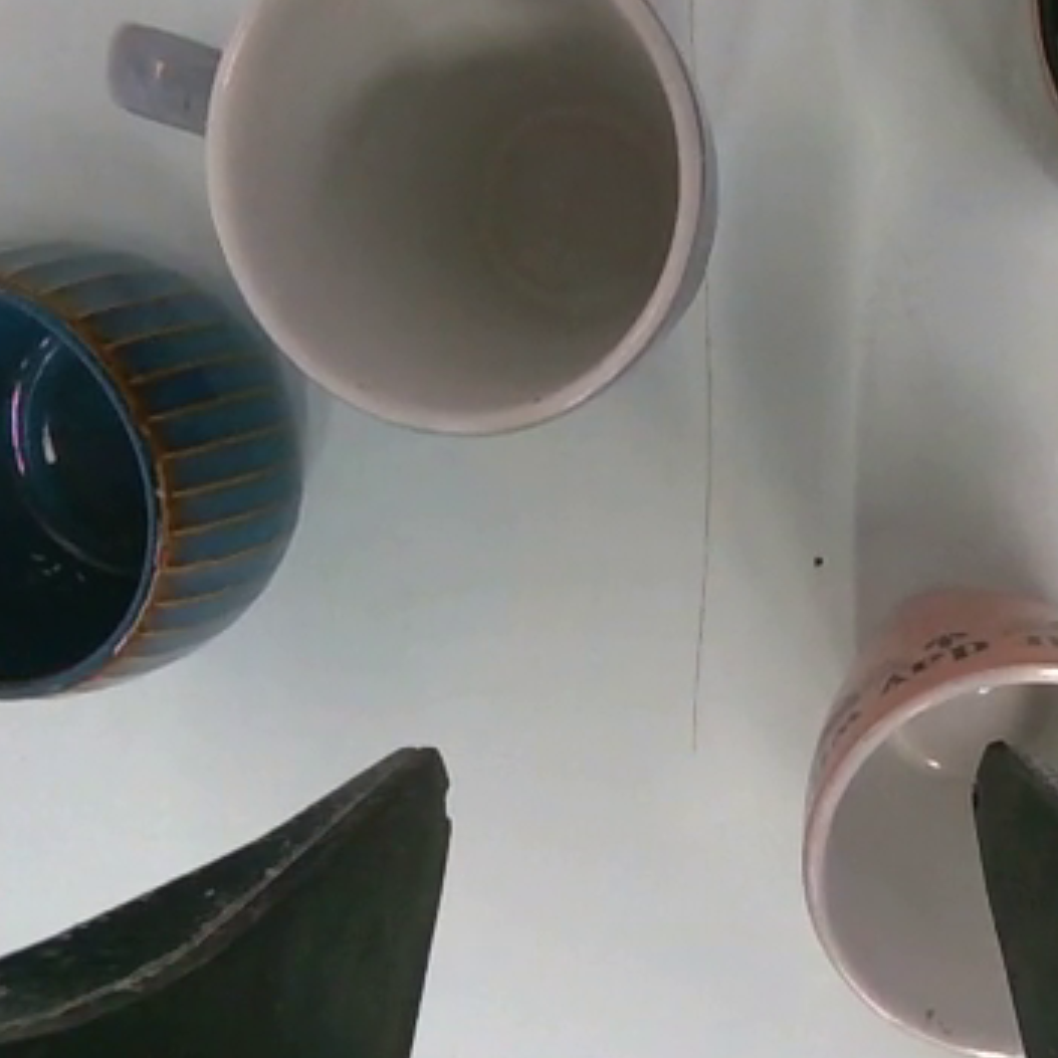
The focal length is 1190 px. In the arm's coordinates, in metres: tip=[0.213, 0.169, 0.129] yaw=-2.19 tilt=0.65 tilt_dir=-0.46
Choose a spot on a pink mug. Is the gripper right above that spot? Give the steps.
Pink mug: at (911, 869)
Spot straight below the gripper: (769, 574)
Gap right in the picture ≈ 0.031 m
Gap up in the picture ≈ -0.047 m
Picture right, in the arm's axes = (cos(yaw), sin(yaw)) = (cos(-2.19), sin(-2.19)) = (-0.580, -0.814)
Picture up, in the arm's axes = (-sin(yaw), cos(yaw)) = (0.814, -0.580)
Move = gap right * picture right + gap up * picture up = 0.031 * (-0.580, -0.814) + (-0.047) * (0.814, -0.580) = (-0.056, 0.002) m
New position = tip + move = (0.213, 0.169) + (-0.056, 0.002) = (0.157, 0.171) m
Distance to move = sqrt((-0.056)^2 + 0.002^2) = 0.056 m
Lined up (within 0.02 m)? 0.056 >= 0.02, so no
